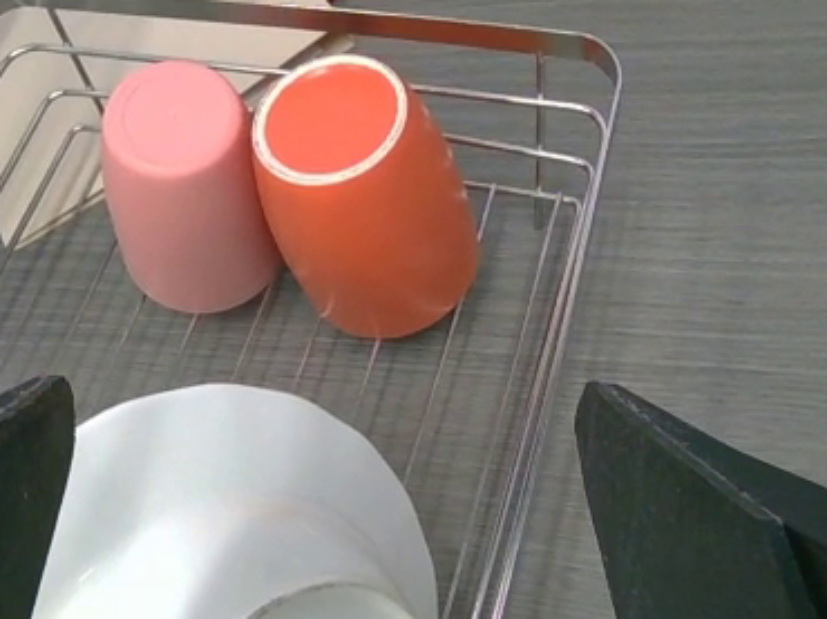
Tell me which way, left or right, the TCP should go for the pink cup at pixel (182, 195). Left
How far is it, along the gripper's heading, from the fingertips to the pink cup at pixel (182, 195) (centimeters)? 16.1 centimeters
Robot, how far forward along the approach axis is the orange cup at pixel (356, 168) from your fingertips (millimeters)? 144 millimeters
